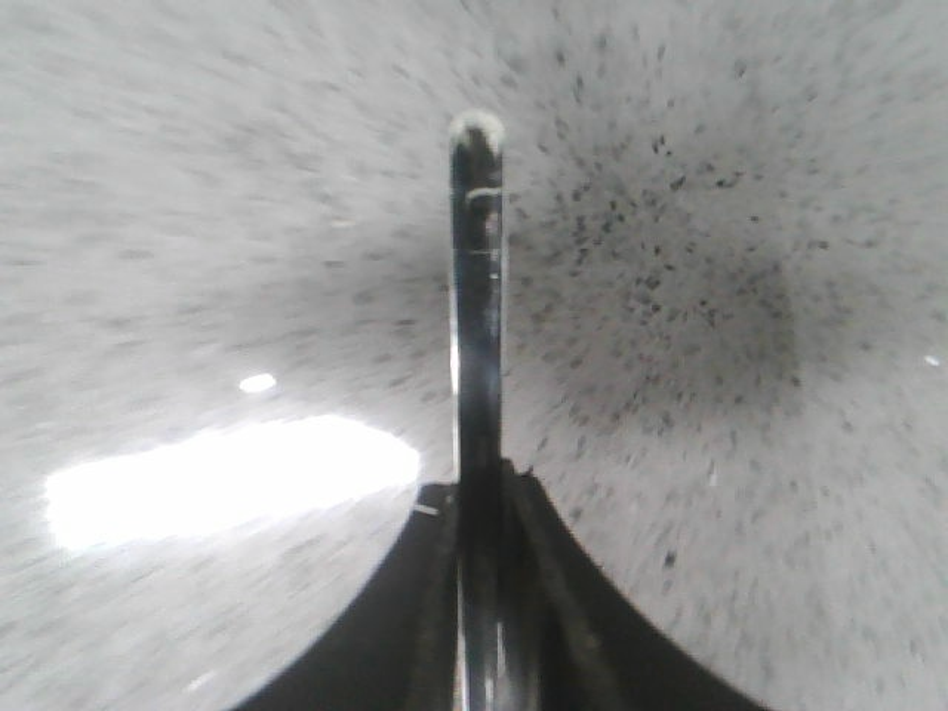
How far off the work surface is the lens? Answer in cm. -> 17.3
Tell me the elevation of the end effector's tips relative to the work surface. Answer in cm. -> 6.4
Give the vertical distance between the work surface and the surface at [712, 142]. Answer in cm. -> 0.0
